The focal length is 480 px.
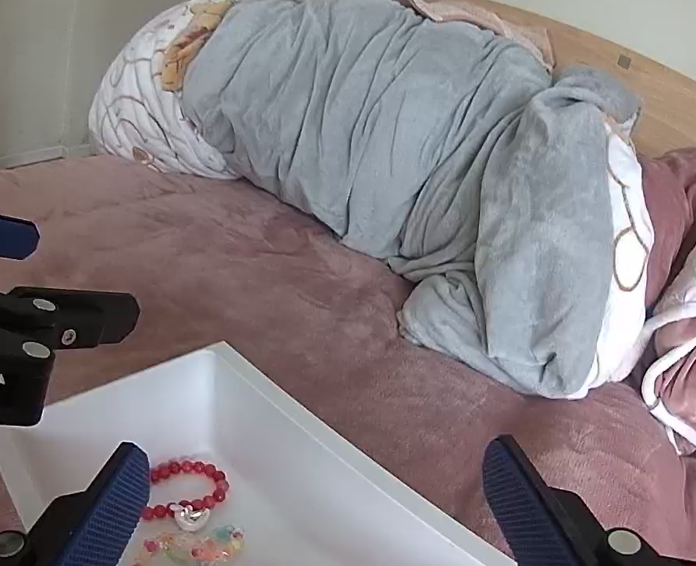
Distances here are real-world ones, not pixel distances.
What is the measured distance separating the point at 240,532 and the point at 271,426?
0.084 metres

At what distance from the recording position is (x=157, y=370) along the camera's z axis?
303mm

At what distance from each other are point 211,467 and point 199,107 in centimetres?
64.9

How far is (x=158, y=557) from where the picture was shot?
0.877ft

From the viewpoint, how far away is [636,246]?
18.21 inches

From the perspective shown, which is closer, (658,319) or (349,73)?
(658,319)

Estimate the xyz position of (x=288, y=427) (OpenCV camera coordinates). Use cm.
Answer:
(-3.7, 9.0, 29.0)

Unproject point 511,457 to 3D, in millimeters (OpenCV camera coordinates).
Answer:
(40, 41, 106)

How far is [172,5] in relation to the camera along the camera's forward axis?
173.2cm

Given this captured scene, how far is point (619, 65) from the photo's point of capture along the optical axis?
92.2 cm

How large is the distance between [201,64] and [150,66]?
0.111m

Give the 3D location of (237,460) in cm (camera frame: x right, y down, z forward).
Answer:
(-8.4, 13.6, 34.4)

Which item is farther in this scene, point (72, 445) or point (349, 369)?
point (349, 369)

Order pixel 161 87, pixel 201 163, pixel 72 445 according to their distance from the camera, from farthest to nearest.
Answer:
pixel 201 163, pixel 161 87, pixel 72 445

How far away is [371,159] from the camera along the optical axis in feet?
2.364

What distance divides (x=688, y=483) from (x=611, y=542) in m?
0.615

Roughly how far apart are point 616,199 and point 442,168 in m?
0.265

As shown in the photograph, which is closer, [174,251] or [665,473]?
[665,473]

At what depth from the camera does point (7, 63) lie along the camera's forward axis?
174.3 centimetres

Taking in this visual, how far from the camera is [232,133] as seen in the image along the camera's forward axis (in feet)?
2.610

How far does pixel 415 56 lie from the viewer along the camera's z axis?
70.0 centimetres

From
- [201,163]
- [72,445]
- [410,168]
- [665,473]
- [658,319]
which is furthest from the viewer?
[201,163]

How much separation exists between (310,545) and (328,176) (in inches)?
22.52
